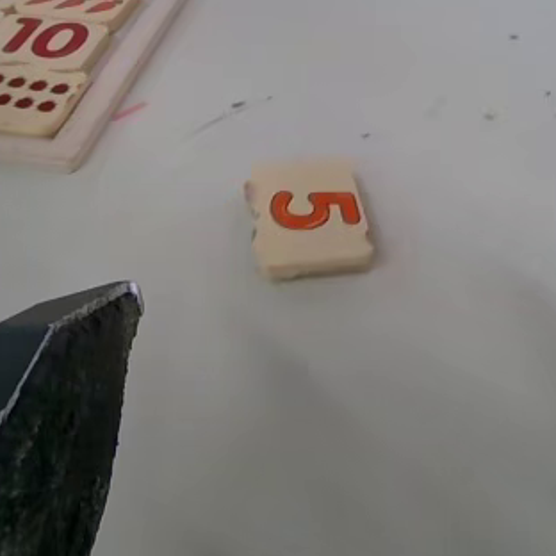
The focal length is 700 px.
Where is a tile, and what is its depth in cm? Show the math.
Position in the image: (310, 220)
Edge pixels: (255, 225), (365, 211)
Apparent span = √((365 − 255)² + (225 − 211)²) = 111 px
Actual span ≈ 2.6 cm
Depth = focal length × actual span ÷ apparent span = 700 × 2.6 ÷ 111 = 16.4 cm
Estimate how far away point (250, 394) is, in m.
0.135
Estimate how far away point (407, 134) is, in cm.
19.3
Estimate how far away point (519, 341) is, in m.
0.145
